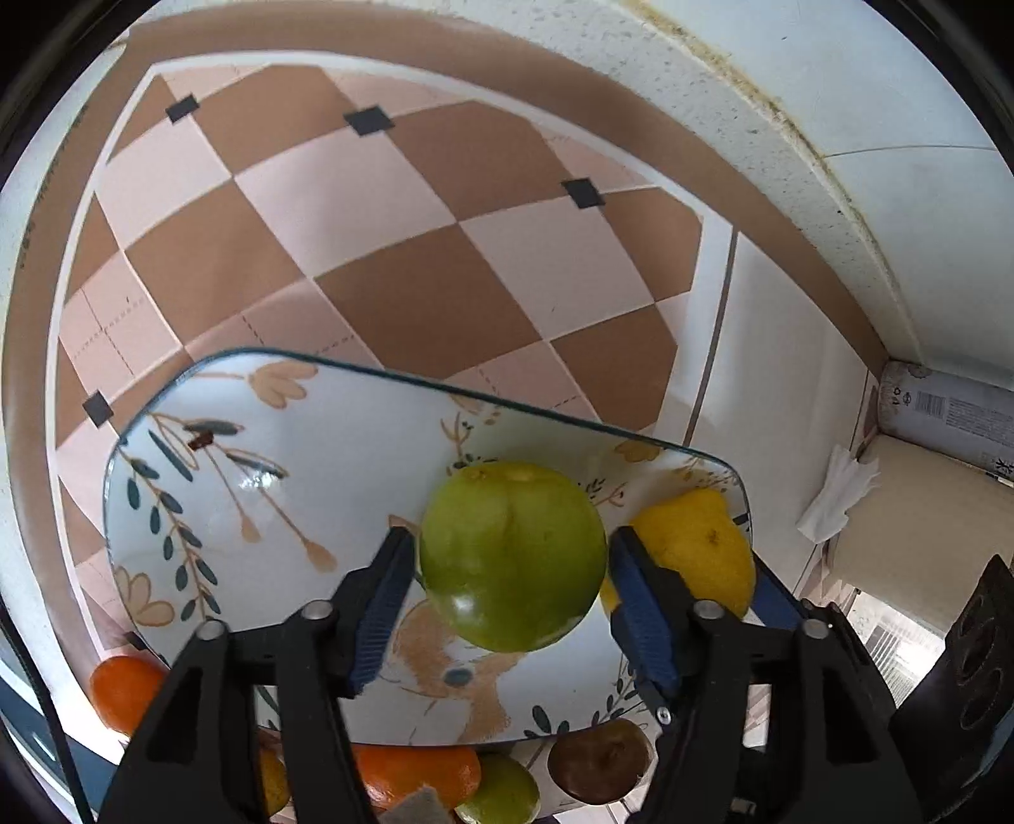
### Seen through the front of a slide of this image, which side holds the yellow fruit at x=688, y=533, right or left? Answer in JSON.
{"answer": "right"}

### If a tracker's offset is estimated x minus true x (rightward positive), and it put the estimate on the green apple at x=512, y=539 when the truth was the yellow fruit at x=688, y=533, is the offset positive or negative? Answer in JSON.
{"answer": "negative"}

